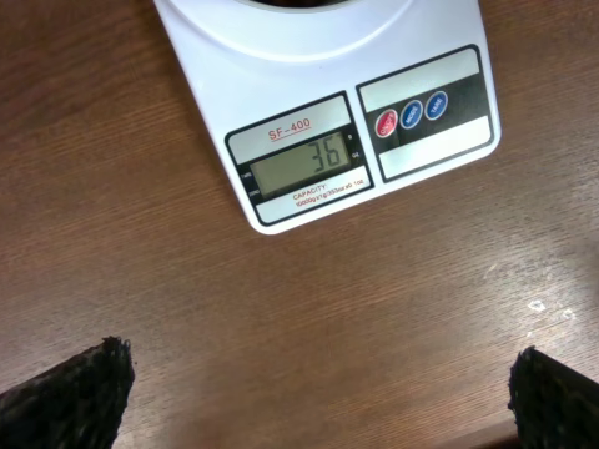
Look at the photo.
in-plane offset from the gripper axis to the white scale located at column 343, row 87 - right: 0.8 centimetres; up: 4.4 centimetres
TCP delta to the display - left: 0.9 centimetres; up: 0.7 centimetres; forward: 14.4 centimetres
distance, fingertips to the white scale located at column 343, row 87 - 15.6 centimetres
